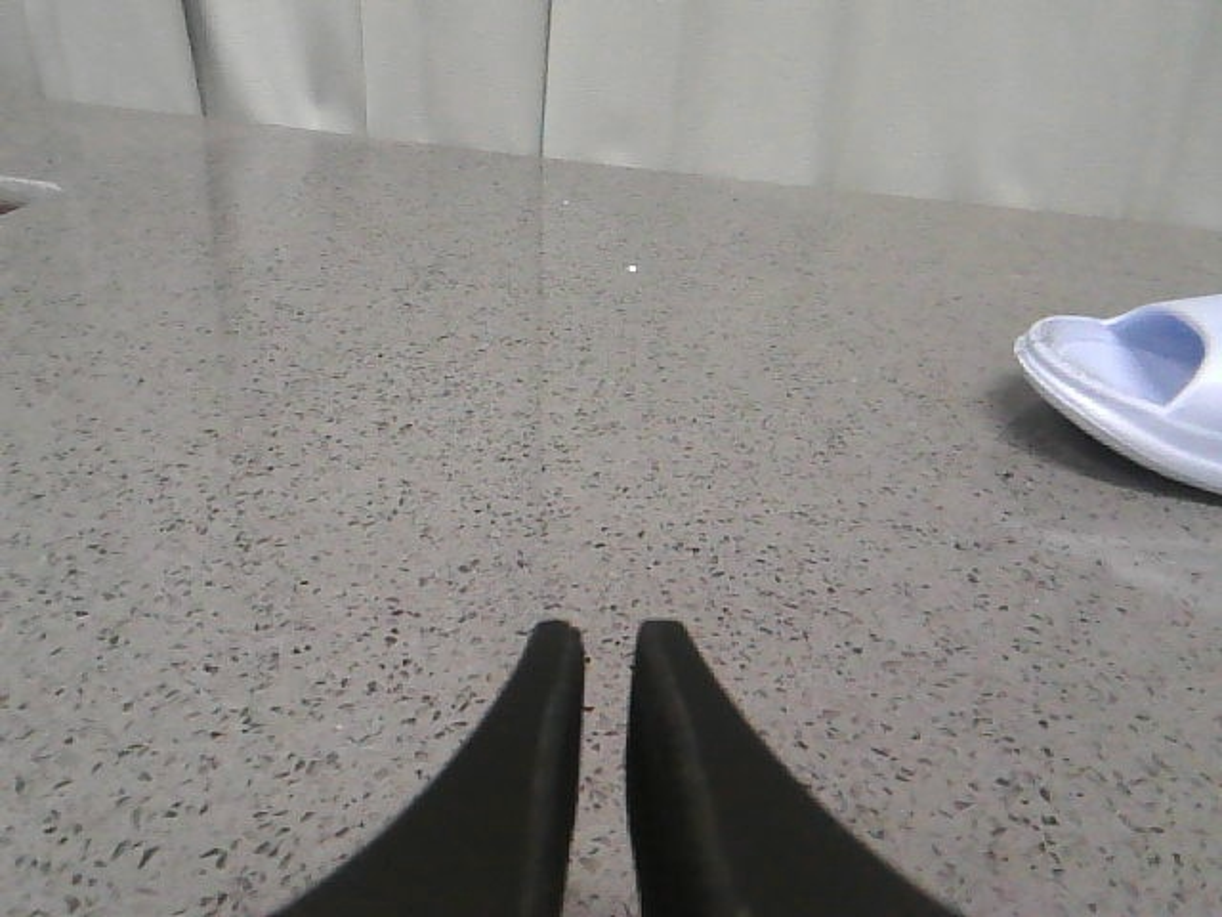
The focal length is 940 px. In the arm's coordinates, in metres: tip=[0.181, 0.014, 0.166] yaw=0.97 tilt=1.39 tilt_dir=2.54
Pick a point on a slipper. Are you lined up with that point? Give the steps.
Slipper: pixel (1146, 383)
Spot straight below the gripper: below the image
Error right in the image ≈ 0.181 m
Error up in the image ≈ 0.193 m
Image right, in the arm's axes = (cos(yaw), sin(yaw)) = (cos(0.97), sin(0.97)) = (0.565, 0.825)
Image up, in the arm's axes = (-sin(yaw), cos(yaw)) = (-0.825, 0.565)
Move = error right × image right + error up × image up = 0.181 × (0.565, 0.825) + 0.193 × (-0.825, 0.565) = (-0.057, 0.258) m
Goal = tip + move = (0.181, 0.014) + (-0.057, 0.258) = (0.124, 0.272) m
Distance to move = √((-0.057)² + 0.258²) = 0.264 m
Lined up (within 0.02 m)? 0.264 ≥ 0.02, so no
